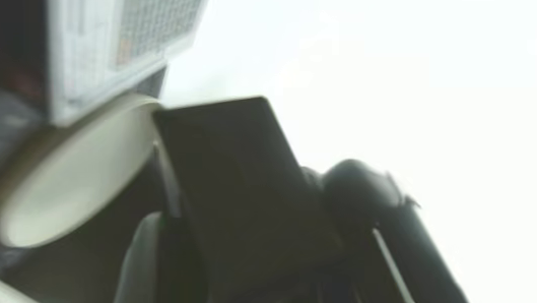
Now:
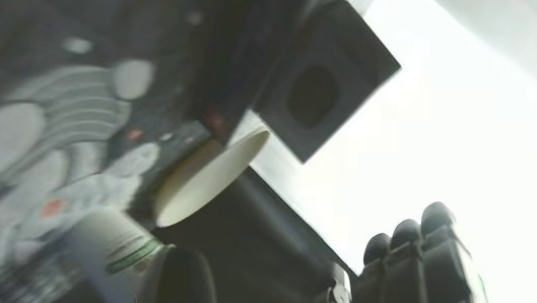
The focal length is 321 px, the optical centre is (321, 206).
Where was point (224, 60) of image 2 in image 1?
out of view
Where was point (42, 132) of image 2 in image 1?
out of view
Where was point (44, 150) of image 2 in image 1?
out of view
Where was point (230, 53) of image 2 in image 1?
out of view
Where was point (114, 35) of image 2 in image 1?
out of view
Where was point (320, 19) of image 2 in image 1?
out of view
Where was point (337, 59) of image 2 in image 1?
out of view
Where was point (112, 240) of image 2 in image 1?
out of view
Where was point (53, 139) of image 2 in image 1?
out of view
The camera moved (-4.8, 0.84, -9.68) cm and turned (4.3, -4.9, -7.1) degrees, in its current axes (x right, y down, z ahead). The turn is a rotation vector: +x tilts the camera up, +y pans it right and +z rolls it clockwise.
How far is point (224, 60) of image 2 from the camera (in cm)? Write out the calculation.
Match in image 1: out of view, so can't triangulate
Estimated depth ≈ 20.8 cm
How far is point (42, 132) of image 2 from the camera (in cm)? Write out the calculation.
Match in image 1: out of view, so can't triangulate
Estimated depth ≈ 14.3 cm
